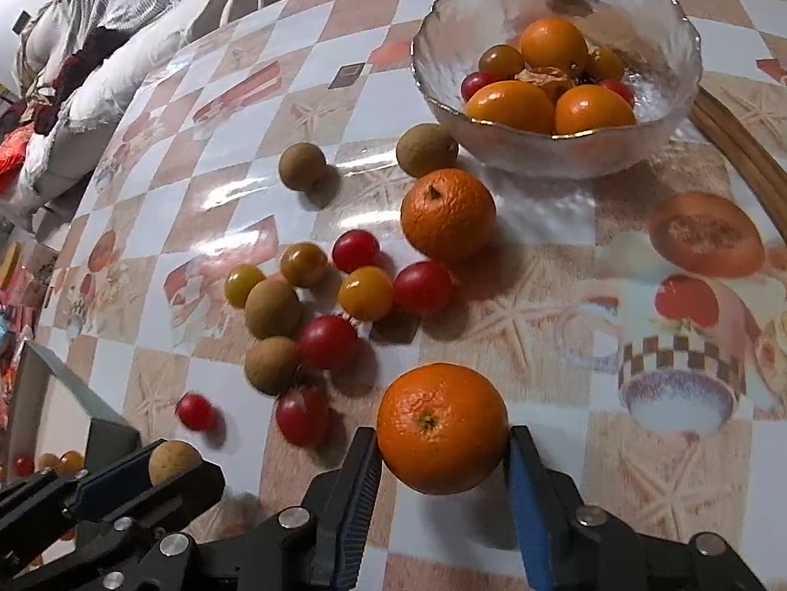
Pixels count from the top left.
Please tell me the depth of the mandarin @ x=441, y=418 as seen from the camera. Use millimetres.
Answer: approximately 106 mm
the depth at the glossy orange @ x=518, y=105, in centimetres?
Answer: approximately 14.0 cm
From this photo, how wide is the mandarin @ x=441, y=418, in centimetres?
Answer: approximately 3.7 cm
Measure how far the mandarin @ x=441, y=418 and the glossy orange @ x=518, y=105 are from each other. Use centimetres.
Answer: approximately 12.1 cm
